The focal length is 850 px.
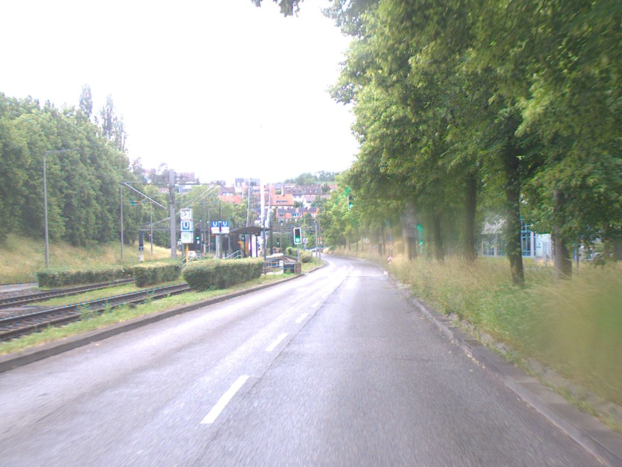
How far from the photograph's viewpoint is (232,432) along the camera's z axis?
7.60 metres

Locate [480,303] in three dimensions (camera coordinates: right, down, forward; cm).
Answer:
(334, 130, 1644)

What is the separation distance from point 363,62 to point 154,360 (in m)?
8.45

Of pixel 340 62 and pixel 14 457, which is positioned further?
pixel 340 62

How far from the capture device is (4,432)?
773cm

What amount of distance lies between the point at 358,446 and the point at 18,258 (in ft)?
231

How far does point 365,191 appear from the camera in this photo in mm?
38267

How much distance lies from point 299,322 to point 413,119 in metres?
5.38

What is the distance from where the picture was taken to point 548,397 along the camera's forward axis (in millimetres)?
8590

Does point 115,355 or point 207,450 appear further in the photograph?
point 115,355

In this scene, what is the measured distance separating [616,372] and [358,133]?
16911mm

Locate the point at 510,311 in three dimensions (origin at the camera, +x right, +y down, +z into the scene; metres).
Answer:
(3.05, 1.13, 12.75)

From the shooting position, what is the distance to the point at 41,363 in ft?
41.0

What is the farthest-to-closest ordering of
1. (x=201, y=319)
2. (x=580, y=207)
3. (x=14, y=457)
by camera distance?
(x=201, y=319)
(x=580, y=207)
(x=14, y=457)

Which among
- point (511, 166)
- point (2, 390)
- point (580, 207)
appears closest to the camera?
point (2, 390)

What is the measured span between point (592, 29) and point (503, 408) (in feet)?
12.3

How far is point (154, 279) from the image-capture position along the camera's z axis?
46.2m

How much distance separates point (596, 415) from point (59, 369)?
7.63 m

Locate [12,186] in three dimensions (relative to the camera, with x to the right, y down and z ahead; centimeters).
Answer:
(-2559, -381, 7404)

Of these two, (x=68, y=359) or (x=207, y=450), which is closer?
(x=207, y=450)

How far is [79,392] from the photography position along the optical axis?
9.89m

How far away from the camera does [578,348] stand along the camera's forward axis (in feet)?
28.9

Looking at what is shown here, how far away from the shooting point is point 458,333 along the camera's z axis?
16.1m
